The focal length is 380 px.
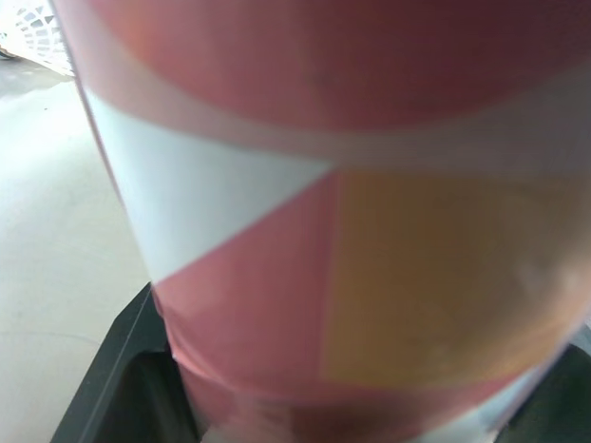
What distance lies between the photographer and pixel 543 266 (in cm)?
5.0

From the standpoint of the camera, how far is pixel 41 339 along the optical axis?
4.34 inches

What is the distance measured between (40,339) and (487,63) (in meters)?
0.131

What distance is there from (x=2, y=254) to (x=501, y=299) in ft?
0.522

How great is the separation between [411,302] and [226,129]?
3.2cm

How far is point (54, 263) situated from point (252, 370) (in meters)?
0.115

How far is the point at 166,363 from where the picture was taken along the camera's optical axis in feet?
0.206

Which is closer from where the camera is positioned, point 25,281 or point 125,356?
point 125,356

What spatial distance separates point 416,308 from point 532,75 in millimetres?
31

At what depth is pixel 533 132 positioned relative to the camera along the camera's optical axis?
4.6 cm

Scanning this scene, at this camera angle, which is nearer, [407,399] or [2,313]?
[407,399]

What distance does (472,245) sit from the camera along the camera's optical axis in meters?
0.045

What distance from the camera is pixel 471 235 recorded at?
4.5cm

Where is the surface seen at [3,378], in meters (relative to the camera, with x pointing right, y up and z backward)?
(-0.080, -0.043, -0.101)

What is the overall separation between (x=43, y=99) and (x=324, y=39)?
0.251m

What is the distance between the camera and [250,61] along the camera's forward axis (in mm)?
45

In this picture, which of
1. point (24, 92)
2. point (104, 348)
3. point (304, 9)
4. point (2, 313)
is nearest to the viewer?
point (304, 9)

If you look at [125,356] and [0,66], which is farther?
[0,66]

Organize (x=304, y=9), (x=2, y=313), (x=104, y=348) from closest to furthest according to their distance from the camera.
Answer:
(x=304, y=9) → (x=104, y=348) → (x=2, y=313)

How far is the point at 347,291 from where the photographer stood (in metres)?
0.043

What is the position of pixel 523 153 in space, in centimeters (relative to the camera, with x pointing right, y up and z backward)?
(2.8, 0.8, -4.6)

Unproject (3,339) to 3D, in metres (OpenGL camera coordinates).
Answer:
(-0.087, -0.035, -0.110)

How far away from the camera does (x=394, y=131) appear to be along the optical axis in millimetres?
42
